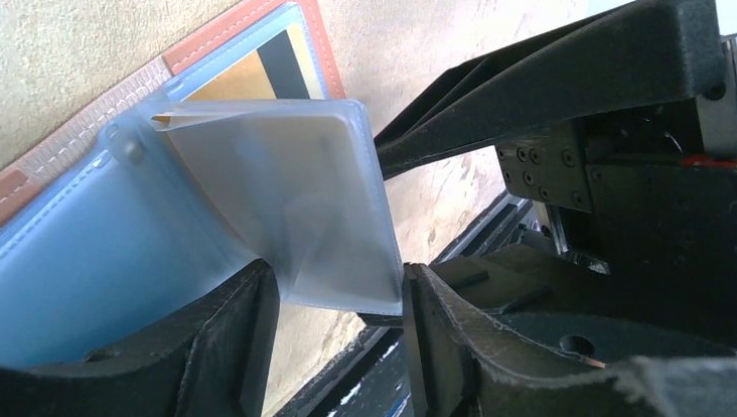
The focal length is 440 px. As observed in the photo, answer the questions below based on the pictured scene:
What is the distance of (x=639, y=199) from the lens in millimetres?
127

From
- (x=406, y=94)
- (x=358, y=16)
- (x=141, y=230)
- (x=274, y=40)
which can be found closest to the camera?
(x=141, y=230)

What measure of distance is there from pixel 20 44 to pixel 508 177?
0.169 m

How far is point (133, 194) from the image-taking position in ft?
0.376

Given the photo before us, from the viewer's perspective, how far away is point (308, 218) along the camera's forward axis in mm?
119

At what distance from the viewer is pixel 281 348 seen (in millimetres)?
196

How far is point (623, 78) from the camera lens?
0.320 ft

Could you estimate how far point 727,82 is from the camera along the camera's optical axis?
9.8 centimetres

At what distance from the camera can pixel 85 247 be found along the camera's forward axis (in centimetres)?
10.8

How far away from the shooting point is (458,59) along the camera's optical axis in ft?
0.913

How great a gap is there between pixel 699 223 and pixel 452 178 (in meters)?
0.214

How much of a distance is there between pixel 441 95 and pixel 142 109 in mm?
107

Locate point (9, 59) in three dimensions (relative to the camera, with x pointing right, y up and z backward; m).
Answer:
(-0.075, 0.031, -0.088)

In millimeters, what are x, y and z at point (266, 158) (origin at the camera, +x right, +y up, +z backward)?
(-26, 12, -108)

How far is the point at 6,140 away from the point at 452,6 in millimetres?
230

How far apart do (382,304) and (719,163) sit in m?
0.096

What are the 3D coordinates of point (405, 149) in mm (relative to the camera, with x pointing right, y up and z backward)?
(12, 19, -139)

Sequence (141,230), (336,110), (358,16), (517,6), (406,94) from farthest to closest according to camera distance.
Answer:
(517,6), (406,94), (358,16), (141,230), (336,110)

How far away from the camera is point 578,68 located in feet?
0.342

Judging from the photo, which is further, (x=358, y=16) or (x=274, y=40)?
(x=358, y=16)

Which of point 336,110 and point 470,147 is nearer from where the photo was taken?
point 336,110

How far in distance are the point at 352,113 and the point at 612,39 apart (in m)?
0.061

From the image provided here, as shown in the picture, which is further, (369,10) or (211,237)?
(369,10)
